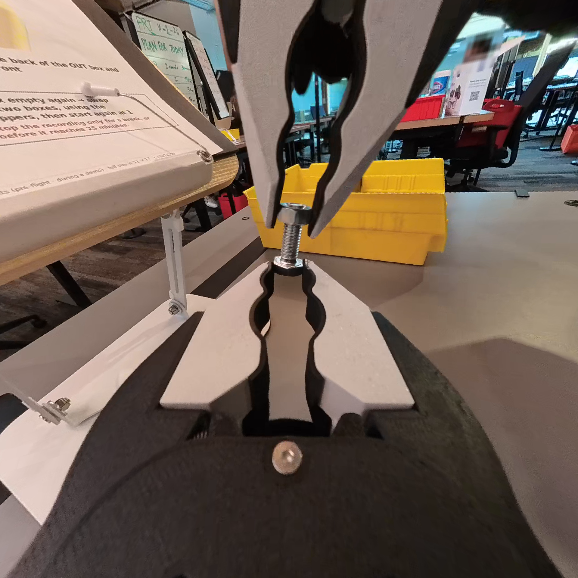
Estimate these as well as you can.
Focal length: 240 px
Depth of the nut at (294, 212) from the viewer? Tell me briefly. Maybe 12.1cm.
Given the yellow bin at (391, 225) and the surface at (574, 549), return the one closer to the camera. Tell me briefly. Should be the surface at (574, 549).
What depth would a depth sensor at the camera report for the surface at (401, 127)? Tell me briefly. Around 137.6cm.
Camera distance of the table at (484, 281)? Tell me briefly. The depth is 30.1cm.
